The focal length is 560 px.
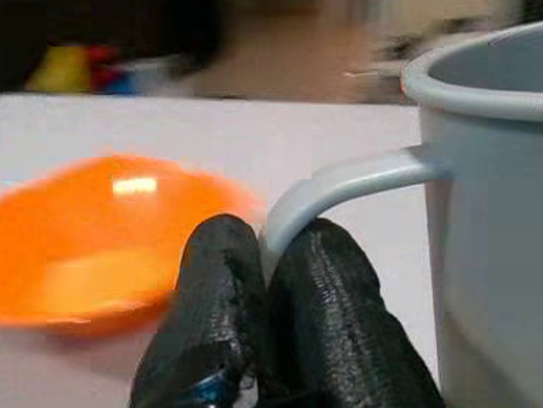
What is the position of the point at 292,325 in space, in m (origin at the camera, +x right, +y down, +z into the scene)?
(0.003, 0.015, 0.071)

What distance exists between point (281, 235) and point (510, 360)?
41 mm

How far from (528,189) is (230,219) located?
0.04 metres

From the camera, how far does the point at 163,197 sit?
39.1cm

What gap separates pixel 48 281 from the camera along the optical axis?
0.36m

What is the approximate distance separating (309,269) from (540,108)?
0.04 meters

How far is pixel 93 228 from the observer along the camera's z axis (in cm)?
39.5

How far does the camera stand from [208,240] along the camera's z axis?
80 millimetres

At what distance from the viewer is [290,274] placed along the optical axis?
7.8 cm

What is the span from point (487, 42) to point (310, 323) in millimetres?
86

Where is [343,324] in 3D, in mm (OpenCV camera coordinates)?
(8, 14, 66)

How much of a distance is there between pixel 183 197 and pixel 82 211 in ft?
0.26

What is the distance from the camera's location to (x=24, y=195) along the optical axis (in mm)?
382

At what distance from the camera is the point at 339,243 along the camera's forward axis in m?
0.08

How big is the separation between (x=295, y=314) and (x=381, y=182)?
31 mm

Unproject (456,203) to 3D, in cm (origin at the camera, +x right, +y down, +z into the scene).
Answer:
(2.9, 0.0, 9.1)

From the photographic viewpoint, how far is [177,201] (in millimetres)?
383

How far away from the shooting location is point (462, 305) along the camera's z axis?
9.5cm
